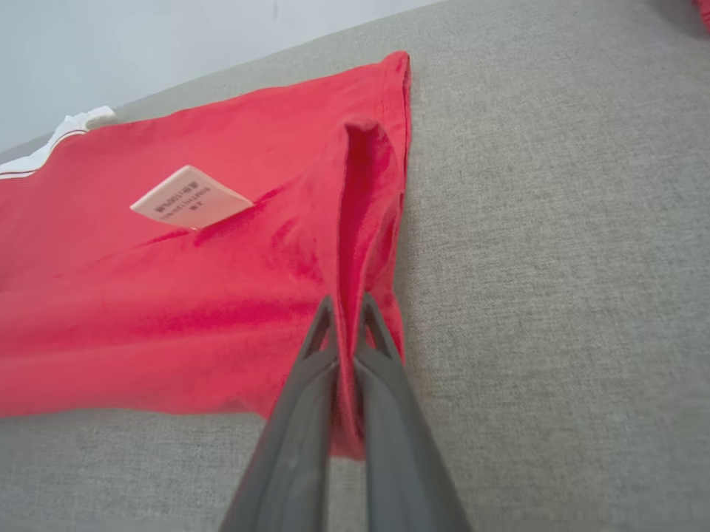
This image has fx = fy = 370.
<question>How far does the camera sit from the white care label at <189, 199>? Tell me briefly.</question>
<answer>17.8 cm from the camera.</answer>
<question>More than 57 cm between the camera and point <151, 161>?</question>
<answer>no</answer>
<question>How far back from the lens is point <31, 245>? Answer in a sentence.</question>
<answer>The camera is 25.4 cm from point <31, 245>.</answer>
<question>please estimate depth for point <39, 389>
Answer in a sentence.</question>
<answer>It's roughly 17.1 cm from the lens.</answer>
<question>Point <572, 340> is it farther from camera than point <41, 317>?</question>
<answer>no</answer>
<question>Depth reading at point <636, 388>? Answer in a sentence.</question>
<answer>It's roughly 10.5 cm from the lens.</answer>
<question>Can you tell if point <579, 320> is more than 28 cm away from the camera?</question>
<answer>no</answer>
